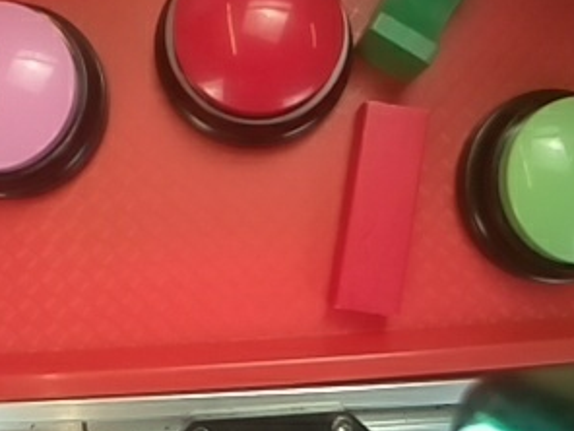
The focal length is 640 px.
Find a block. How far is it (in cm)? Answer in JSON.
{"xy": [381, 210], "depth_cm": 28.0}
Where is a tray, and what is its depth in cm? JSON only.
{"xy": [121, 299], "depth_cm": 29.0}
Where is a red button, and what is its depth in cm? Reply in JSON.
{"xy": [255, 35], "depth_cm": 25.8}
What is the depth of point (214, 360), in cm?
27.8
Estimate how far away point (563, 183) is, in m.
0.257
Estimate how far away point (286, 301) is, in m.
0.291
